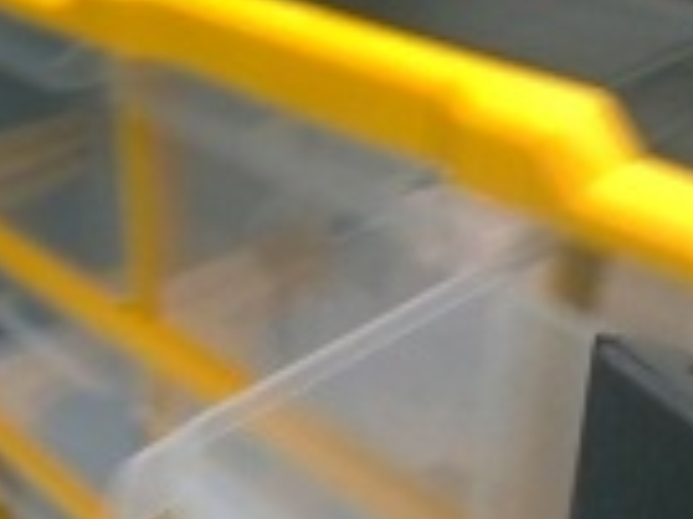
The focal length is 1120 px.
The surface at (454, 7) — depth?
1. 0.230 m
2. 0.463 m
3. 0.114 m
1.
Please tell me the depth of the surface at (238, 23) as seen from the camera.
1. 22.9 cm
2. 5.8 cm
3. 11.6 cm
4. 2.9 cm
1.
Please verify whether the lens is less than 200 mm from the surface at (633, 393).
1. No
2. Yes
2.
